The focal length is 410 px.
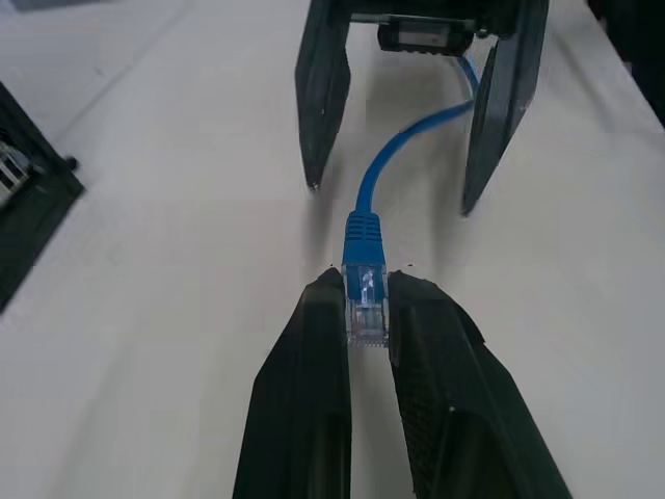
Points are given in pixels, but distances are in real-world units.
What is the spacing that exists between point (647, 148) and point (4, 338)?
0.32 metres

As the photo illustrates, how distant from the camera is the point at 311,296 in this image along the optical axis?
81 mm

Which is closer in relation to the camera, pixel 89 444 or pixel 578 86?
pixel 89 444

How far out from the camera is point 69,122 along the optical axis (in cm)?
31.4

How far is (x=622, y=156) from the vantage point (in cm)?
20.2

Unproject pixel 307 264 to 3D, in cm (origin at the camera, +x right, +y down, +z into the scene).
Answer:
(-1.2, 0.6, 18.6)

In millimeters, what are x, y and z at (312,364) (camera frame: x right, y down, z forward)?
(-3, 18, 66)

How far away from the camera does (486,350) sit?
0.227 ft

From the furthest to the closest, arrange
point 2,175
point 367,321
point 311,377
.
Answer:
point 2,175 → point 367,321 → point 311,377

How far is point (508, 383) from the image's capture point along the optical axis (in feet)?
0.21

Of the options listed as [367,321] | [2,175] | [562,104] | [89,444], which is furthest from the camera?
[562,104]

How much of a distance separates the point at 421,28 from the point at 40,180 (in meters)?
0.21

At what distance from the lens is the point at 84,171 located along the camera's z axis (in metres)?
0.27

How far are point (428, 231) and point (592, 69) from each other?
0.17 meters

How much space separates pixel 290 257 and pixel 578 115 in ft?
0.59

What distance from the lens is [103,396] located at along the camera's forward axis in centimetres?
16.0

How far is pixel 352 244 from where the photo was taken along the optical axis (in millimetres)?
111

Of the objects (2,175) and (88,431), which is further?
(2,175)

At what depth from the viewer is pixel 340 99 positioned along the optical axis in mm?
152

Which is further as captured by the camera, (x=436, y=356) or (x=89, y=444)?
(x=89, y=444)

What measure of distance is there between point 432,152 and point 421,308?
0.16 meters

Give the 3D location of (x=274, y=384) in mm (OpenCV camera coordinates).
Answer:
(-9, 21, 65)

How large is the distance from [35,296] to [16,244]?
0.03 metres
